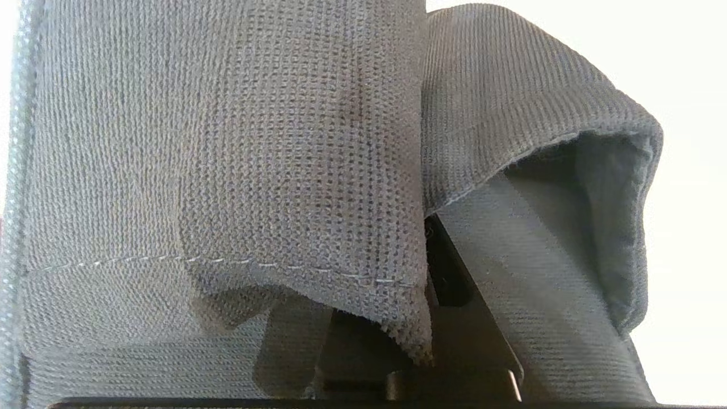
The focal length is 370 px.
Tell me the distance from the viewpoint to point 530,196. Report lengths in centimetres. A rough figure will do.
15 cm

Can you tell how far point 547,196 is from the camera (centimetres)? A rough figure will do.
15 cm

